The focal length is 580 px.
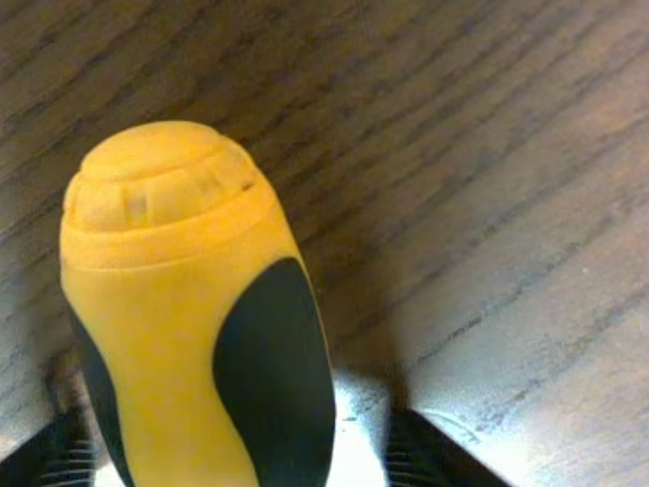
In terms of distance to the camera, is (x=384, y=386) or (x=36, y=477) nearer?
(x=36, y=477)

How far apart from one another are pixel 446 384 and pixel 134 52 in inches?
2.73

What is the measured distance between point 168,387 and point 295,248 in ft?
0.07

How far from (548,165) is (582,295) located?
0.072ft

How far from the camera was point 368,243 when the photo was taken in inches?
3.43

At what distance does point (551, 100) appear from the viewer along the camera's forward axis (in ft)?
0.27

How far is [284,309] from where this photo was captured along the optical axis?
0.07 m

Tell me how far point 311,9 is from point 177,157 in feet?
0.09

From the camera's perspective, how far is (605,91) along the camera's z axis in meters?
0.08

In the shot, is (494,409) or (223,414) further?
(494,409)

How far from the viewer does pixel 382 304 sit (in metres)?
0.09

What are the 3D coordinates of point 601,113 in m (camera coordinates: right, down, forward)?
(0.037, -0.018, 0.085)

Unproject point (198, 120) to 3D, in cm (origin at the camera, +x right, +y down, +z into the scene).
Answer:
(-1.7, -1.7, 7.8)

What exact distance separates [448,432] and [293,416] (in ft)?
0.13

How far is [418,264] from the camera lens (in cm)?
8.9

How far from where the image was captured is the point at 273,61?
3.02 inches

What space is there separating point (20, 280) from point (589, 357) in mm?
90

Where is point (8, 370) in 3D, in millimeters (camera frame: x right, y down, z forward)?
(-51, 20, 86)

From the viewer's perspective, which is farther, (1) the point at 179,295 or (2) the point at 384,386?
(2) the point at 384,386

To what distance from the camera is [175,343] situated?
62mm

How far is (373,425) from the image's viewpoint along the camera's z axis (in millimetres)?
98
